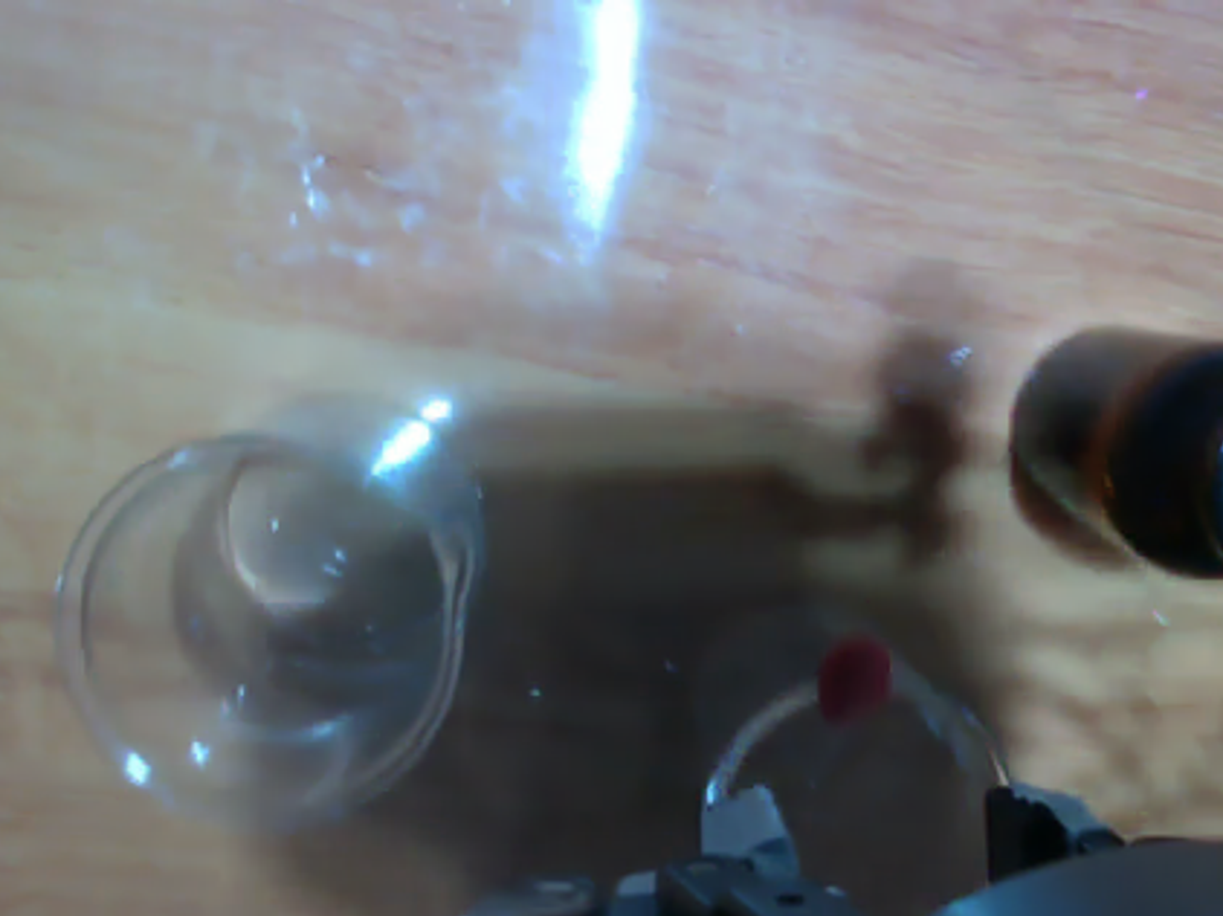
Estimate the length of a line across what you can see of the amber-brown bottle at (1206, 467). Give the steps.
Real size ~ 5.4 cm
Edges: (1193, 575), (1222, 342)
Size in the image = sqrt((1222 - 1193)**2 + (575 - 342)**2) = 235 px
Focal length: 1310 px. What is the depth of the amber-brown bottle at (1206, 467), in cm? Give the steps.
Depth = focal length * real size / size in the image = 1310 * 5.4 / 235 = 30.1 cm
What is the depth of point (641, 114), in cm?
34.7
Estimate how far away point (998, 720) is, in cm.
38.7
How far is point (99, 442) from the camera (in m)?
0.35
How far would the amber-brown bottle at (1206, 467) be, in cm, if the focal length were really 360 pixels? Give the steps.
Depth = focal length * real size / size in the image = 360 * 5.4 / 235 = 8.3 cm
